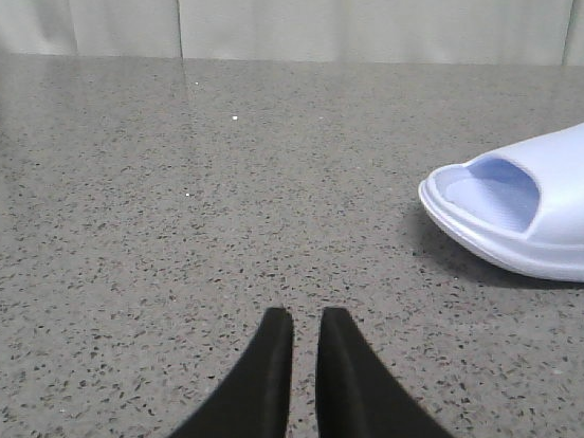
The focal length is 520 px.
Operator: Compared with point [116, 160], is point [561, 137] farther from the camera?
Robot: Nope
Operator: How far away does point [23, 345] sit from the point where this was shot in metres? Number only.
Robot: 0.21
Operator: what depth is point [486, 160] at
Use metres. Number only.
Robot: 0.29
